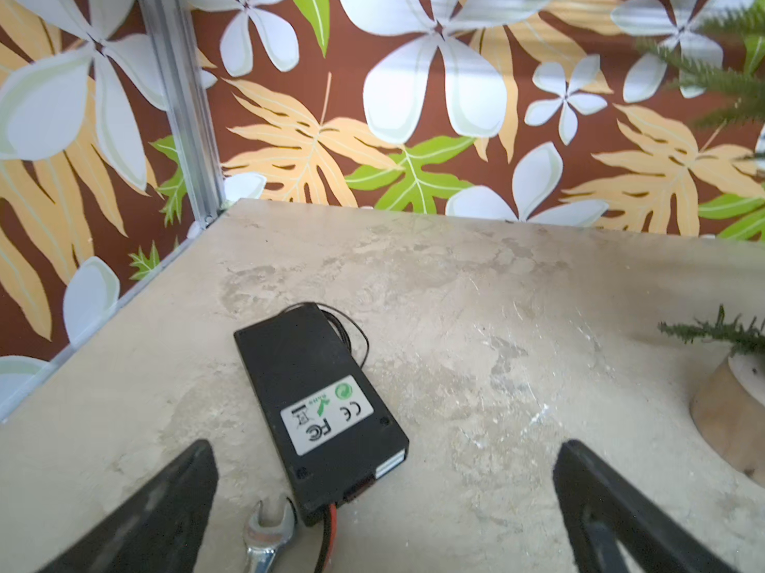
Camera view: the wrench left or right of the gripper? left
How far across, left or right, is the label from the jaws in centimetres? 3.7 cm left
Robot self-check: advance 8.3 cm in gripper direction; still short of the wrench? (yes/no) no
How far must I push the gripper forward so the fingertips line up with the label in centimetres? roughly 8.9 cm
